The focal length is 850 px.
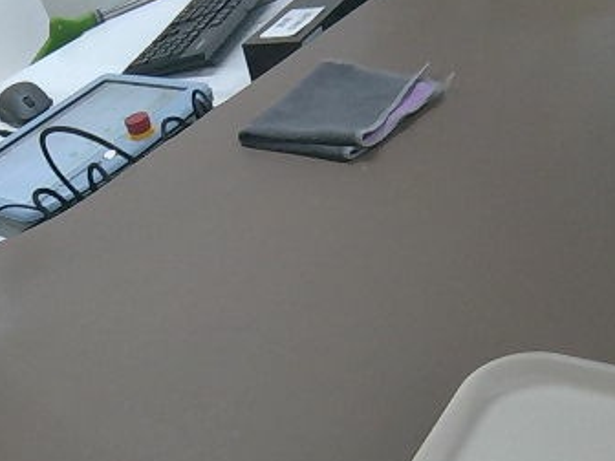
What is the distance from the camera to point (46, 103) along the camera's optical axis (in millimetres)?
1195

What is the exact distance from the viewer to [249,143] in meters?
0.700

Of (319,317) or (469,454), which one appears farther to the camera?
(319,317)

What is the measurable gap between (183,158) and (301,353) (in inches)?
11.76

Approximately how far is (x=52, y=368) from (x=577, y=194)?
33.6 cm

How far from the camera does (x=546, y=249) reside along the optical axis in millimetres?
498

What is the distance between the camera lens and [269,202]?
0.618 m

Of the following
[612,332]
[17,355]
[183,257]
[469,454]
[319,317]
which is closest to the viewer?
[469,454]

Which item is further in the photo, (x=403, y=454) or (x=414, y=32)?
(x=414, y=32)

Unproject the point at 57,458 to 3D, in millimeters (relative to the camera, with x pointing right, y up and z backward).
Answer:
(-132, -121, -434)

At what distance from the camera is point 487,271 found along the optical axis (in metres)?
0.493

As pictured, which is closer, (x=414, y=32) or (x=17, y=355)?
(x=17, y=355)

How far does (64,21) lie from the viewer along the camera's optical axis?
148.5 cm

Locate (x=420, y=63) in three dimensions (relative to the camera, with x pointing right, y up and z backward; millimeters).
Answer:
(95, 143, -764)

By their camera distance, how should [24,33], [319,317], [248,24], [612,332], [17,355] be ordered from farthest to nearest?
[24,33]
[248,24]
[17,355]
[319,317]
[612,332]

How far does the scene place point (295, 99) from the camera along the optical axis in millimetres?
729

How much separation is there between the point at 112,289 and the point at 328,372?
0.187 m

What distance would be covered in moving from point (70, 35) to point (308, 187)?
3.286ft

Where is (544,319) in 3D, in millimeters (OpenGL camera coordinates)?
(121, -46, -449)

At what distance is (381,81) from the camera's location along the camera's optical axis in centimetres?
71.9

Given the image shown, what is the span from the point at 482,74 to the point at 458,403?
15.16 inches

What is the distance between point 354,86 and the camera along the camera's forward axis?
2.372 ft

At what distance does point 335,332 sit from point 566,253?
136 mm
